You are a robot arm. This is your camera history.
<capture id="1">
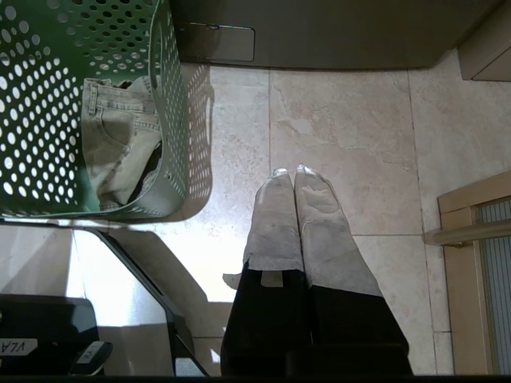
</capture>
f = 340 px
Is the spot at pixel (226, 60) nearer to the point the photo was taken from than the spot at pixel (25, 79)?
No
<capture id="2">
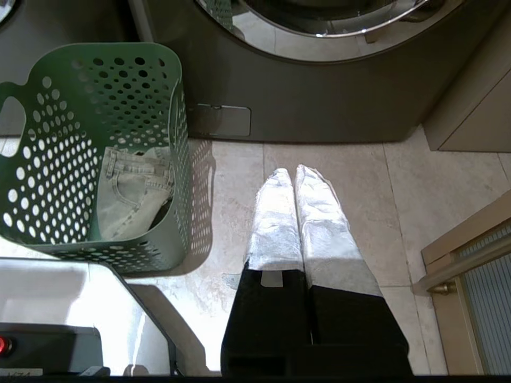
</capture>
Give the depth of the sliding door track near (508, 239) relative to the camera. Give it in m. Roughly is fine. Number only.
0.45
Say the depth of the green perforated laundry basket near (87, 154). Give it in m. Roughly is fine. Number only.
0.80
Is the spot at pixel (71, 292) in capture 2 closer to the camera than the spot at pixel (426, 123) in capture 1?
Yes
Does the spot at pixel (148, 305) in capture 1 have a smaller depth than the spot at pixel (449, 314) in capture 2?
Yes
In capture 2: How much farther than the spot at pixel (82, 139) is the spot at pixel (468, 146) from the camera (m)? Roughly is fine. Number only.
0.15
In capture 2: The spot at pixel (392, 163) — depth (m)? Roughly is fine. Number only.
0.92
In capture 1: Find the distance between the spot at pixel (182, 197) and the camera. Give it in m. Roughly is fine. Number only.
0.67
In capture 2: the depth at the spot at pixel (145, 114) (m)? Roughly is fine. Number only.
0.81
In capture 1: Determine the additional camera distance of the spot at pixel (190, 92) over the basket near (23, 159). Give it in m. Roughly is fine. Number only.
0.25
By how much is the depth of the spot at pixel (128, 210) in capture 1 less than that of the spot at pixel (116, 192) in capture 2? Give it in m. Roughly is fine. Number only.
0.28
